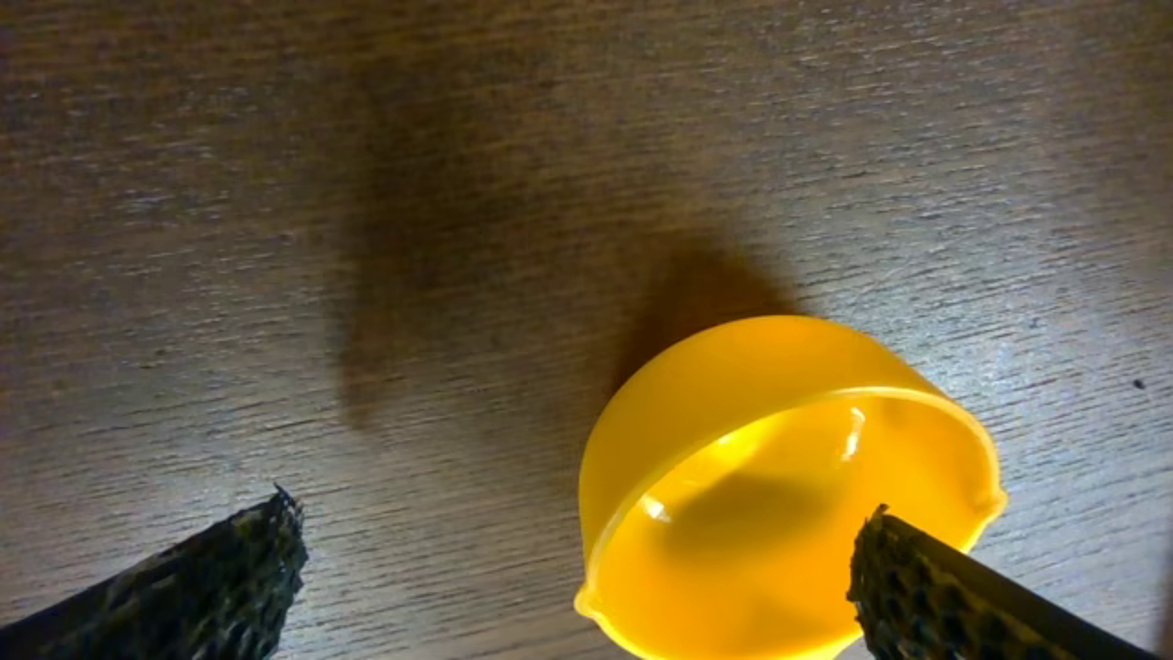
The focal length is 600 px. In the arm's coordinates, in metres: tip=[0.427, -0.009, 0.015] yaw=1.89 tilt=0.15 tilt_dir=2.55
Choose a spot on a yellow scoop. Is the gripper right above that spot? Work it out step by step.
Yellow scoop: at (767, 492)
Going straight down, the gripper lands at: (568, 456)
Offset right in the picture ≈ 0.040 m
Offset up in the picture ≈ -0.009 m
Picture right, in the arm's axes = (cos(yaw), sin(yaw)) = (cos(1.89), sin(1.89)) = (-0.314, 0.949)
Picture up, in the arm's axes = (-sin(yaw), cos(yaw)) = (-0.949, -0.314)
Move = offset right · picture right + offset up · picture up = 0.040 · (-0.314, 0.949) + (-0.009) · (-0.949, -0.314) = (-0.004, 0.041) m
Goal = tip + move = (0.427, -0.009) + (-0.004, 0.041) = (0.423, 0.032) m
Distance to move = √((-0.004)² + 0.041²) = 0.041 m
Lined up (within 0.02 m)? 0.041 ≥ 0.02, so no
